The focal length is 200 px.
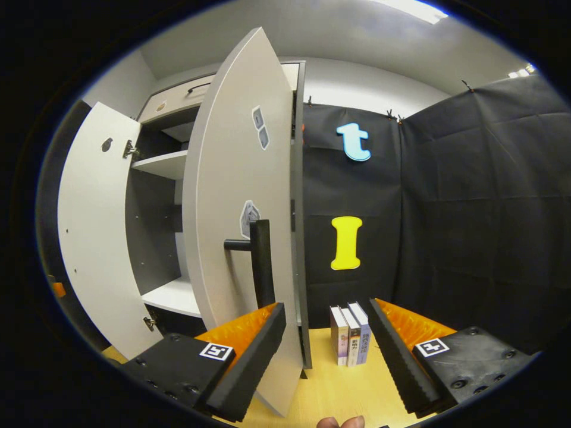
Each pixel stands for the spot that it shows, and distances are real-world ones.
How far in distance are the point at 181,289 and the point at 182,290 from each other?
0.76 inches

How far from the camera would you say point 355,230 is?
934 mm

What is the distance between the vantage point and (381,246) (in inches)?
36.98

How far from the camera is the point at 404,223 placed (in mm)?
917

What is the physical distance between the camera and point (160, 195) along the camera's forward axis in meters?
0.60

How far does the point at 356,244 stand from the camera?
93.2 centimetres

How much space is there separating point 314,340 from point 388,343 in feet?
2.42

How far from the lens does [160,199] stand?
0.60 meters

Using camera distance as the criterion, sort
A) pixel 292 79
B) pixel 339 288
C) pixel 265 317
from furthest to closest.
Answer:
pixel 339 288 > pixel 292 79 > pixel 265 317

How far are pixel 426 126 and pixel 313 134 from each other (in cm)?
65.9

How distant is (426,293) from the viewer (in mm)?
711

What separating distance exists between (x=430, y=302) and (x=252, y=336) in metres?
1.05

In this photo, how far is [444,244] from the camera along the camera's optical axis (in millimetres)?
657

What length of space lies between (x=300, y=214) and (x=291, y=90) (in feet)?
1.07

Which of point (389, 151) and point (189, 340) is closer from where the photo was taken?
point (189, 340)

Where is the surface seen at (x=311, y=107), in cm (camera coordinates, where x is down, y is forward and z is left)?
(-72.9, 97.4, -12.7)

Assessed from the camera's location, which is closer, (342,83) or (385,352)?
(385,352)

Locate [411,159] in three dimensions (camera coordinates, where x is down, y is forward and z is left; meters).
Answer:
(-0.367, 0.873, -0.705)

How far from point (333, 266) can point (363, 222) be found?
0.31 metres

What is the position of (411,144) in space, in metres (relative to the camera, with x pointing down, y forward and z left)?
(-0.478, 0.869, -0.718)

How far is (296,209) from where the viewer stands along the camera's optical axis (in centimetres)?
34.4

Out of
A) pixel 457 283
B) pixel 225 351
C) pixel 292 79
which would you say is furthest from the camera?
pixel 457 283
